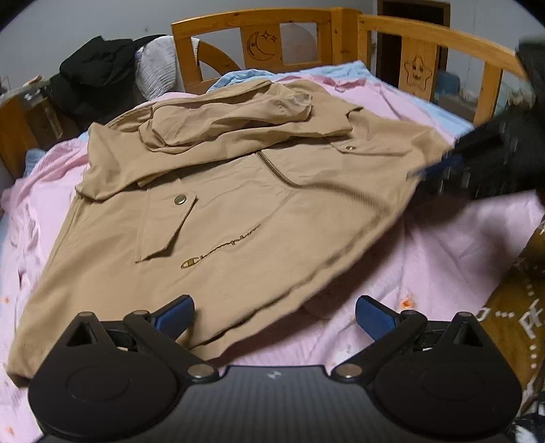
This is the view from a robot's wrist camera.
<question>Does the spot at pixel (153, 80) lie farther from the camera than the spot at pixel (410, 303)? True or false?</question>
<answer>true</answer>
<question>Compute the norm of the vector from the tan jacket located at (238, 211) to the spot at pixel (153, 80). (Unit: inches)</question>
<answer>34.6</answer>
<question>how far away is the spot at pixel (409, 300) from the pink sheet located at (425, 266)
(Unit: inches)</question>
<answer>1.5</answer>
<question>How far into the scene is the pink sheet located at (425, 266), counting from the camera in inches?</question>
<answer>7.3</answer>
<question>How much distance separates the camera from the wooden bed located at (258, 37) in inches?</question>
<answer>21.4</answer>
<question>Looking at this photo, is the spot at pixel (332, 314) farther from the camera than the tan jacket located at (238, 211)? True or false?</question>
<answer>false</answer>
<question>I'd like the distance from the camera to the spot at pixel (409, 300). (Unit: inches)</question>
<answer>6.6</answer>
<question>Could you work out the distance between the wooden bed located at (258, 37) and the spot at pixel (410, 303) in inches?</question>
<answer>28.7</answer>
